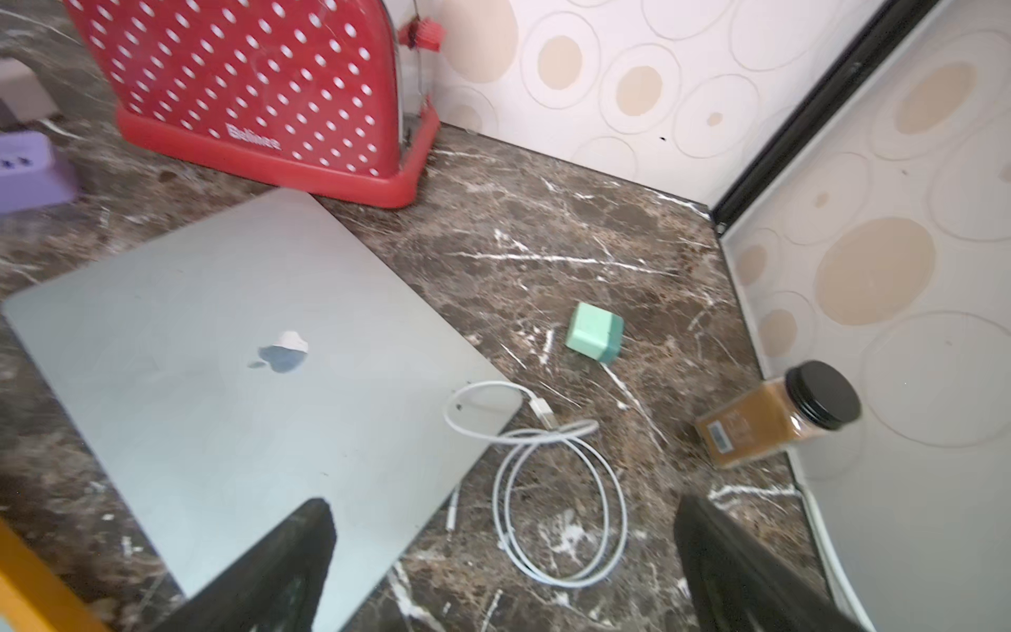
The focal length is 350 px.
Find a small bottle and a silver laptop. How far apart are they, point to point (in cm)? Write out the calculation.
Small bottle: pixel (777, 416), depth ≈ 24.8 cm
Silver laptop: pixel (218, 356), depth ≈ 24.9 cm
Gap across the image ≈ 39.4 cm
Depth gap = 24.9 − 24.8 = 0.1 cm
Straight-line distance = √(gap across the image² + depth gap²) = √(39.4² + 0.1²) = 39.4 cm
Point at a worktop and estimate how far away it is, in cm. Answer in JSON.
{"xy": [547, 246], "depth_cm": 41.0}
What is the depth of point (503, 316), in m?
0.34
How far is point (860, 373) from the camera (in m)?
0.34
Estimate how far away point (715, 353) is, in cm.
37.7
